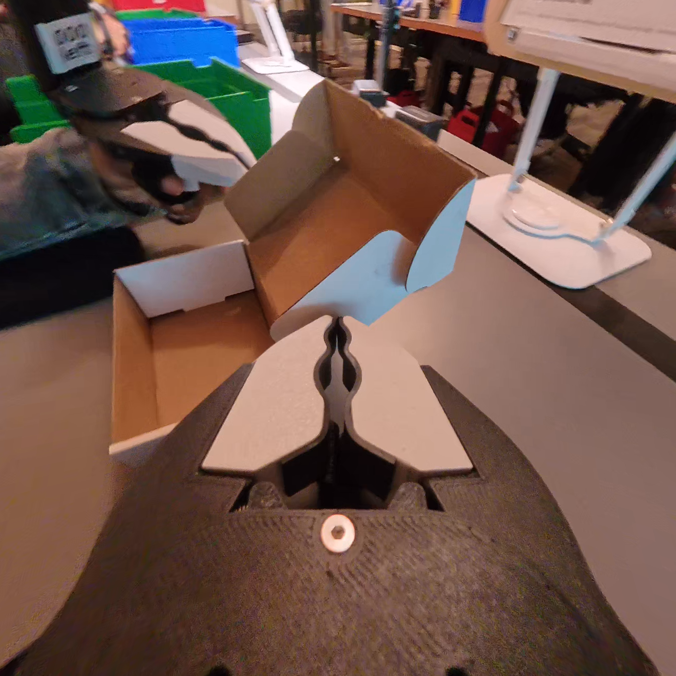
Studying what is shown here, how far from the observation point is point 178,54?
812 millimetres

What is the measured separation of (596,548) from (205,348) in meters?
0.302

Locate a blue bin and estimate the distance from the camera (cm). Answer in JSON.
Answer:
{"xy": [179, 36], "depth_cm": 76.6}

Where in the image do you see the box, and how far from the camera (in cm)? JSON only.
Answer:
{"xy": [183, 274], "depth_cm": 24.4}

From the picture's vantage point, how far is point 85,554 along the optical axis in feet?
0.531

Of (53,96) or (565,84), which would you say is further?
(565,84)

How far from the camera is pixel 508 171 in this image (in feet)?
1.528

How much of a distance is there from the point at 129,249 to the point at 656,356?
0.518 meters

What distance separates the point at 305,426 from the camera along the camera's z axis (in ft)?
0.242

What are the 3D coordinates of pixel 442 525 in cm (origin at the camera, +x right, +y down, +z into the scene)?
(1.9, 3.4, 5.1)

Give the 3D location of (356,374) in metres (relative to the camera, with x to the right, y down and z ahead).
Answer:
(0.006, 0.012, 0.092)

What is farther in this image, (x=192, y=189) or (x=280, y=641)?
(x=192, y=189)

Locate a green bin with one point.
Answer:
(226, 91)

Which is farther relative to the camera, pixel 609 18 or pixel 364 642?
pixel 609 18

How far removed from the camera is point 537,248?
33.6 cm

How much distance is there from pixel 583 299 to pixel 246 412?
35.7 cm

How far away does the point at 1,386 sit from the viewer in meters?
0.221

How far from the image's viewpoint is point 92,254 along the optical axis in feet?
0.948

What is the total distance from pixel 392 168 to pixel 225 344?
18.5 centimetres

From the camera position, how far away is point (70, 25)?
18.6 cm

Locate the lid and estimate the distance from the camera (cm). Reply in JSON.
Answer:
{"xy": [329, 226], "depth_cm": 20.2}
